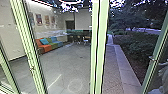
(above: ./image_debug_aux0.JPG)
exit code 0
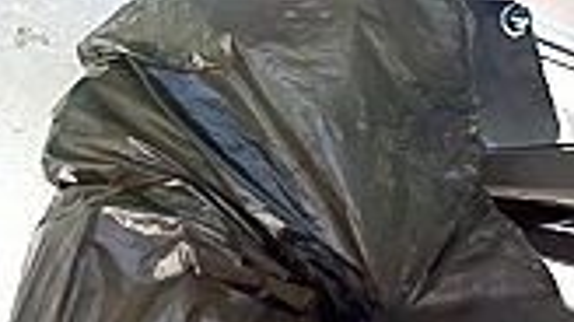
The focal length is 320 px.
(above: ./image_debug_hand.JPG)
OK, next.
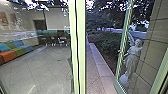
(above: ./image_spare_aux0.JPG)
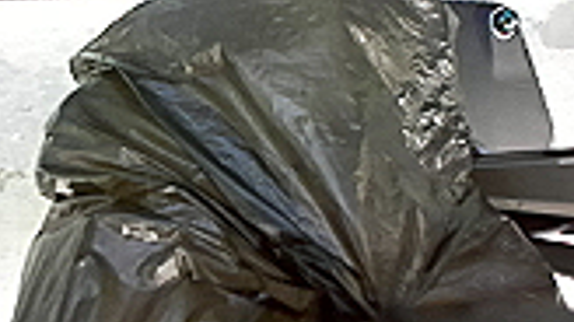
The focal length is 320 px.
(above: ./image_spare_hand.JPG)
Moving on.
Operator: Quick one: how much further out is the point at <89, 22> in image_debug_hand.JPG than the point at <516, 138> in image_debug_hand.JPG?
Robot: 14.7cm
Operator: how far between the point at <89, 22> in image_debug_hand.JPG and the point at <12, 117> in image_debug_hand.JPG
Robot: 23.6cm
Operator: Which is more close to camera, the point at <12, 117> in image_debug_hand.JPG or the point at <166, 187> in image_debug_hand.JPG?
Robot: the point at <166, 187> in image_debug_hand.JPG
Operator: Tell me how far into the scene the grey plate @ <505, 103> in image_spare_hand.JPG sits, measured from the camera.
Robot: 53.8cm
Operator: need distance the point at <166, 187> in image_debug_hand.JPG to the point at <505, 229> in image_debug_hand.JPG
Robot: 14.6cm
